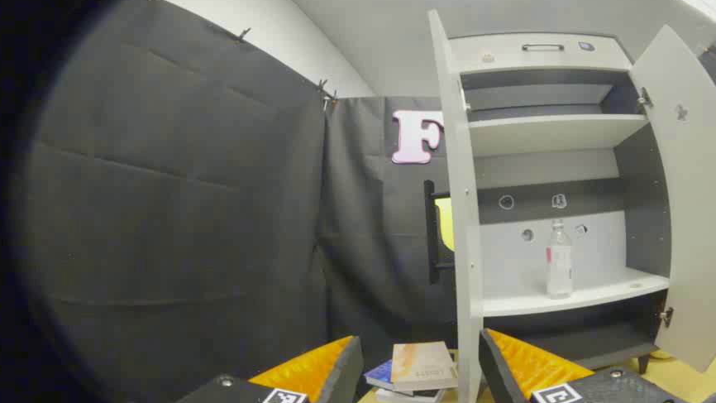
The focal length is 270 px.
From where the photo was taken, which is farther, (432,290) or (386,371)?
(432,290)

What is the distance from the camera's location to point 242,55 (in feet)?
2.850

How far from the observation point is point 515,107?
0.697m

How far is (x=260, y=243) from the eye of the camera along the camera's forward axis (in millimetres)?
873

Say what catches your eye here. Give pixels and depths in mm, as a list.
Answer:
- bottle [560,261]: 438 mm
- cabinet [545,55]: 444 mm

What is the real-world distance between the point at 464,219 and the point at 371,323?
37.26 inches

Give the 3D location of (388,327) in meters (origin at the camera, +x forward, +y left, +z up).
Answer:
(0.992, -0.103, -0.598)

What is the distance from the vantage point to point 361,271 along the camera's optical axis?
3.535 feet

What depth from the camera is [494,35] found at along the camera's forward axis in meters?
0.516

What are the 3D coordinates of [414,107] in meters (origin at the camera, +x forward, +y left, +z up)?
(1.282, -0.278, 0.563)

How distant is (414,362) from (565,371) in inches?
28.74

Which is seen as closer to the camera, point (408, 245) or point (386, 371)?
point (386, 371)

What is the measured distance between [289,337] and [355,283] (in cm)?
38.4

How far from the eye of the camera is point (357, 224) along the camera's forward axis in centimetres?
113.0

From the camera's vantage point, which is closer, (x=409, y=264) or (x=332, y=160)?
(x=409, y=264)

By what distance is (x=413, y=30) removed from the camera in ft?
6.325

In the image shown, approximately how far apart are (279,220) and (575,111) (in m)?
1.144

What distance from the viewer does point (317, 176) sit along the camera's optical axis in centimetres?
123.3
